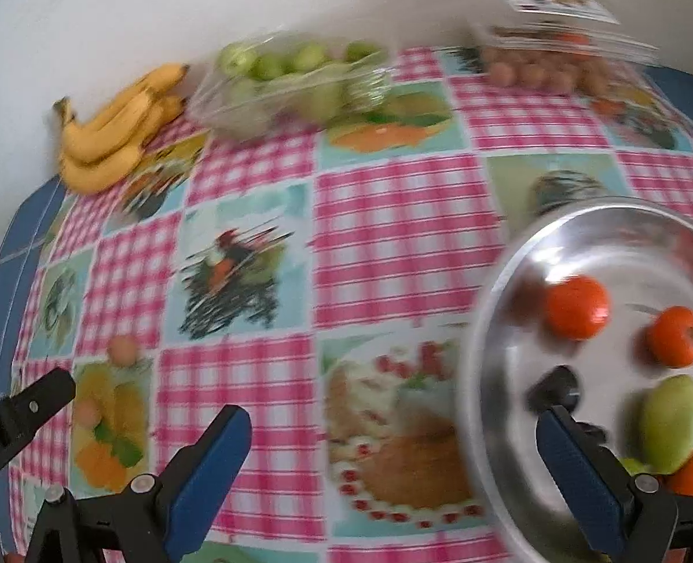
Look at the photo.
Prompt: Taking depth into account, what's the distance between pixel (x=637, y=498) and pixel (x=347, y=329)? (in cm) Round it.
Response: 17cm

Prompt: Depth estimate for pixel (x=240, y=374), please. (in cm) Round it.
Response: 21cm

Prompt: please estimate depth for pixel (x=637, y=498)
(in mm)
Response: 47mm

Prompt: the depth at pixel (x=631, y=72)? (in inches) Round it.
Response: 10in

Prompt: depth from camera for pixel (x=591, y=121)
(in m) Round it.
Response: 0.24m

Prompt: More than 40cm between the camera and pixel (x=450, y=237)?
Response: No

